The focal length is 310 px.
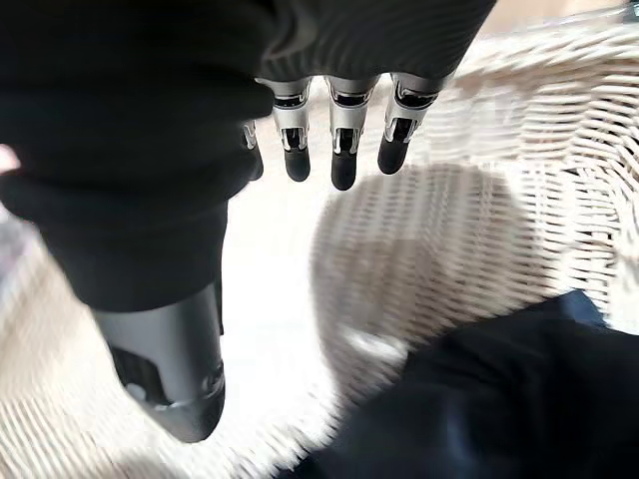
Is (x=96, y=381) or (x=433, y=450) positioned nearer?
(x=433, y=450)

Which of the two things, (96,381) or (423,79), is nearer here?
(423,79)

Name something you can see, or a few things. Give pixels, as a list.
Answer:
- cloth [498,398]

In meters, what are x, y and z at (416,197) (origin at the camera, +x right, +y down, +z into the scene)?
(0.079, -0.041, 0.222)

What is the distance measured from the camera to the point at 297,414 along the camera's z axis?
0.189 metres

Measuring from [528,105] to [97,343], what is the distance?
0.355m

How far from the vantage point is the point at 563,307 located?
0.524 ft

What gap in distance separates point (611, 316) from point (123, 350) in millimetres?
207

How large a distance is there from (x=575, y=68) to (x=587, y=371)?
0.526 ft

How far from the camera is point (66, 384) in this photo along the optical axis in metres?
0.256

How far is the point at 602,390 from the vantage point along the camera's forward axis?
112 mm

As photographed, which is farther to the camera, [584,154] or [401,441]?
[584,154]

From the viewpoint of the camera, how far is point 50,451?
0.224 m

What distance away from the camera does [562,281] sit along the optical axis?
6.58 inches

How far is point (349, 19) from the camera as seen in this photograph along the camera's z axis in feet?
0.199

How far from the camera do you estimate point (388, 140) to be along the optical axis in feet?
0.477

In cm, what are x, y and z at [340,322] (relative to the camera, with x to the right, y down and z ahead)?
(2.4, 4.4, 20.4)

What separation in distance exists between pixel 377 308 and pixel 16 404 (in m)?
0.292
